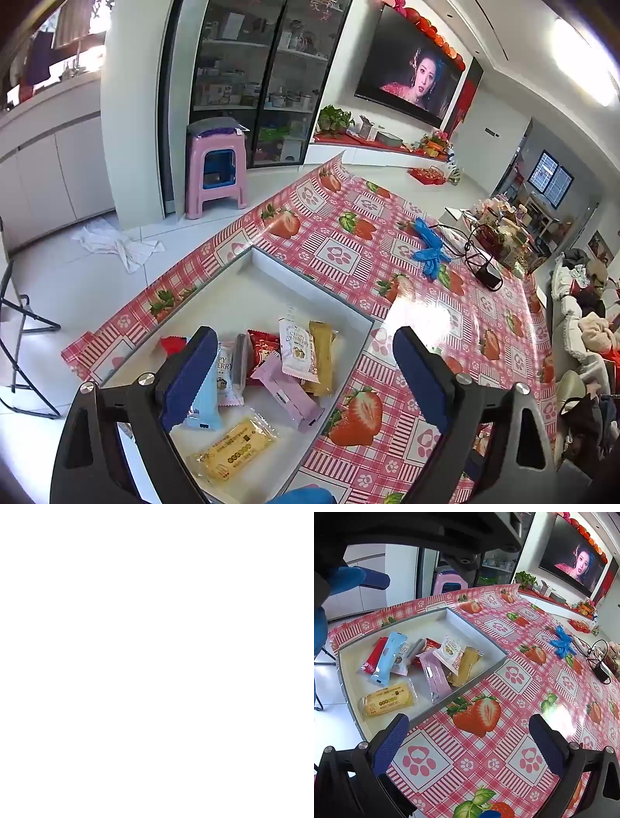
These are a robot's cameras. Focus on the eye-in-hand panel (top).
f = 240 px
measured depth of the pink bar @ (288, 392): 221 millimeters
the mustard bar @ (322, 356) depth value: 271 millimeters
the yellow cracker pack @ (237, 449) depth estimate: 176 millimeters
